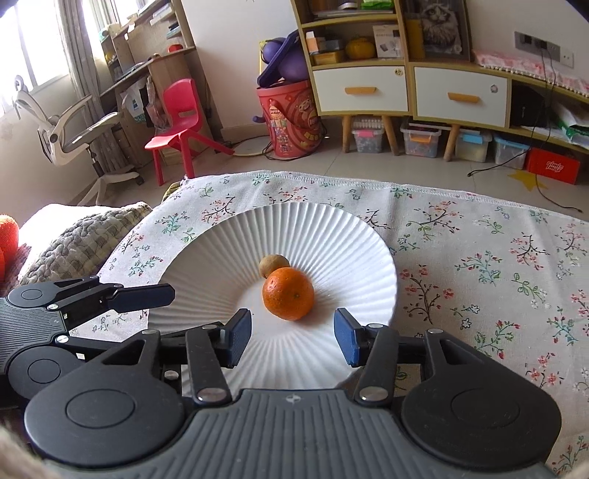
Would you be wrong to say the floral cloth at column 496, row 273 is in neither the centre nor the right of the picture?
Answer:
yes
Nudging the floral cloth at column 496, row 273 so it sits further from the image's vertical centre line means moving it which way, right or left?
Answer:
right
